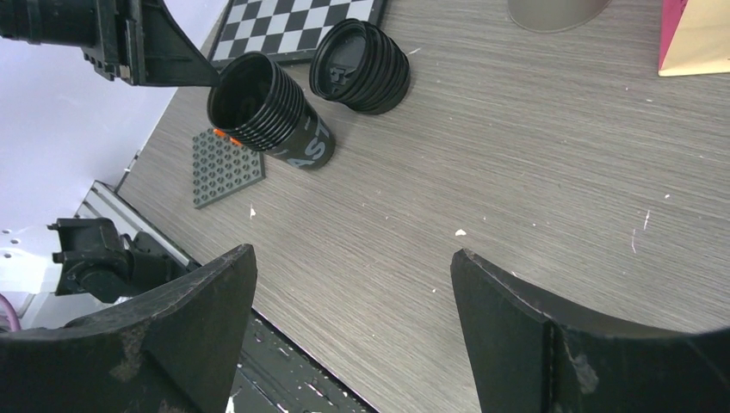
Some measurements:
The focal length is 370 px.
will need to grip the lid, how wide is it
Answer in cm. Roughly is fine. 12
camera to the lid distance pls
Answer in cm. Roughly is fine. 39
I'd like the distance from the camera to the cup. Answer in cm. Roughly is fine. 35
